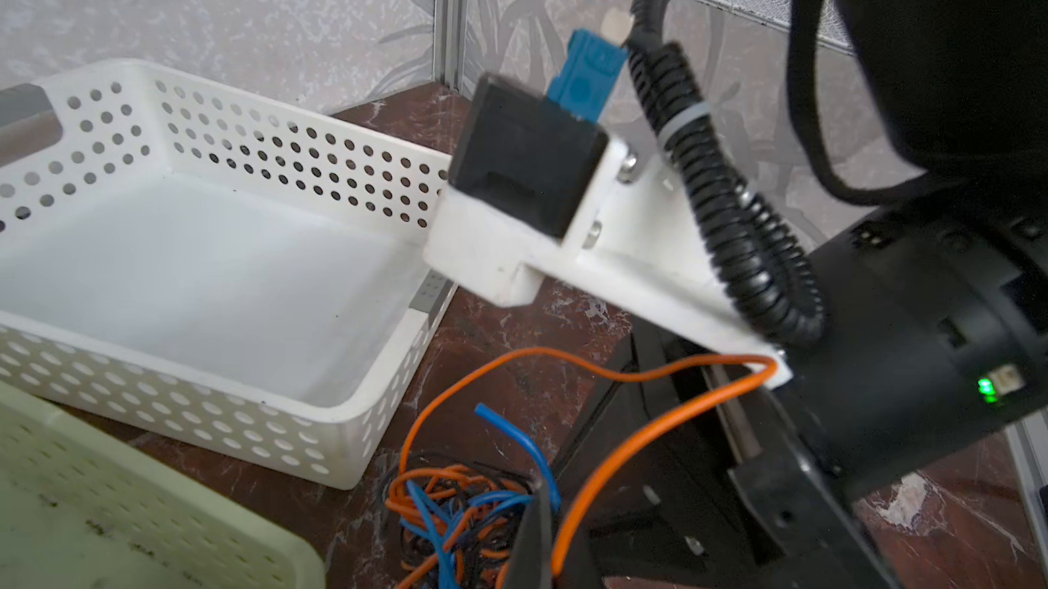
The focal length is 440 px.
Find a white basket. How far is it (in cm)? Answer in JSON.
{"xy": [183, 275], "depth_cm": 30.2}
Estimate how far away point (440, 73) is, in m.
0.665
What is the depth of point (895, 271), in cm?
10.5
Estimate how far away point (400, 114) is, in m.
0.534
